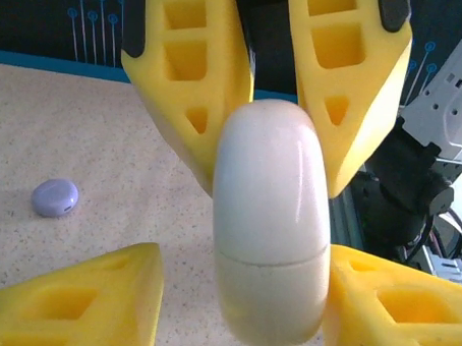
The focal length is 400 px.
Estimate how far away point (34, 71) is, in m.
0.693
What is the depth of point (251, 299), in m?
0.070
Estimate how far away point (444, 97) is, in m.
0.373
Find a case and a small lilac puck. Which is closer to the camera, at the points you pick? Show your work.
Case: pixel (272, 232), depth ~ 6.8 cm
Small lilac puck: pixel (55, 197), depth ~ 44.7 cm
Depths: 6.8 < 44.7
Closer to the camera: case
